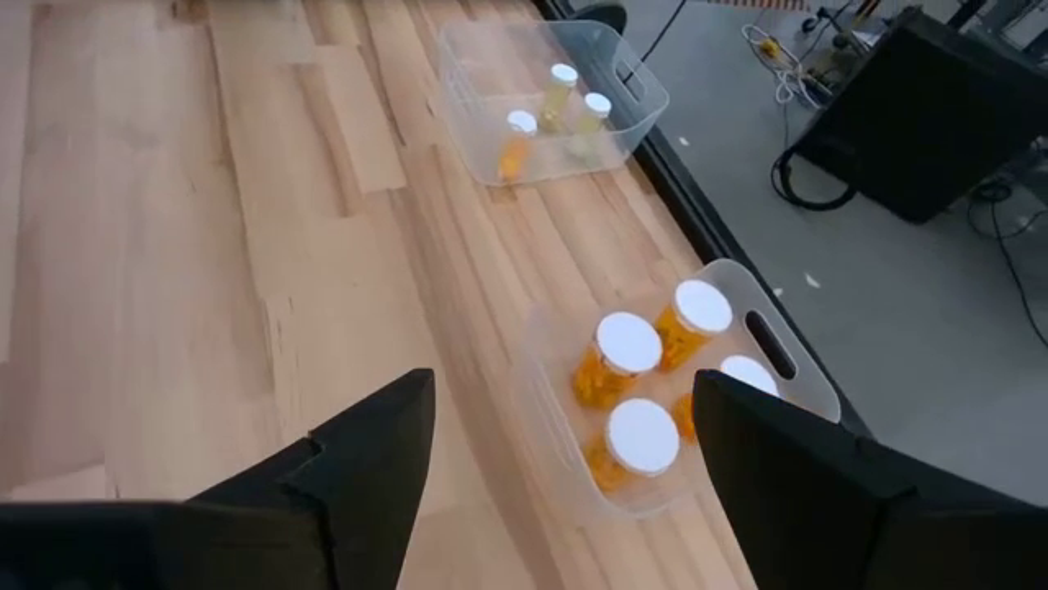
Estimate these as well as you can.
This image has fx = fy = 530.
Q: Is the width of the bottle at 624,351 shorter than 10 cm? True or false?
A: True.
Q: From this view, does the white cap at 642,435 appear wider than 7.2 cm? True or false?
A: False.
Q: Express, in the camera's frame, the shift needed to bring the white cap at 642,435 to the location of the bottle at 624,351: left/right, up/down, forward/back.
A: Left 0.6 cm / up 4.8 cm / forward 2.3 cm.
